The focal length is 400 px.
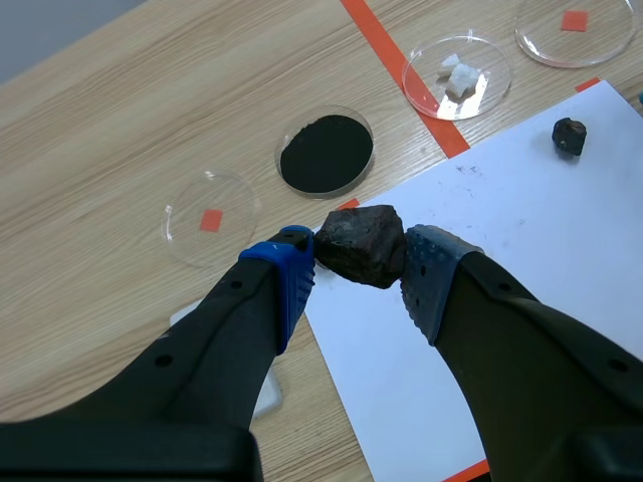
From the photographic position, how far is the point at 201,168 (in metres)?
0.38

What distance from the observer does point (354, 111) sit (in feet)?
1.19

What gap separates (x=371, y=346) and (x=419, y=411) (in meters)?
0.05

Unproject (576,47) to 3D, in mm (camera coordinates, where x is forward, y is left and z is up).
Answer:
(331, -213, 170)

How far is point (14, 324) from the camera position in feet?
1.24

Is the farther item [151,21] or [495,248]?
[151,21]

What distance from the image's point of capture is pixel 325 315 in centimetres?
30.6

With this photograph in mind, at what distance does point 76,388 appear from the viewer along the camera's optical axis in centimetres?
33.8

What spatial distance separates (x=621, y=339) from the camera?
255mm

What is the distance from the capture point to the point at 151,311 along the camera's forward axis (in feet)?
1.13

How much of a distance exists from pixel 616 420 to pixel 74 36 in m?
0.65

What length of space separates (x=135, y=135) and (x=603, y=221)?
0.44m

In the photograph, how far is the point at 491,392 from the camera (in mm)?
101

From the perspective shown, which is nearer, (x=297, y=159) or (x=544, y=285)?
(x=544, y=285)

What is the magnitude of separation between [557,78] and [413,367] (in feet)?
0.87

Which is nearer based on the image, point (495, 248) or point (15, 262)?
point (495, 248)

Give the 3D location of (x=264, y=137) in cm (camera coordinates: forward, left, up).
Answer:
(37.9, 5.8, 10.7)
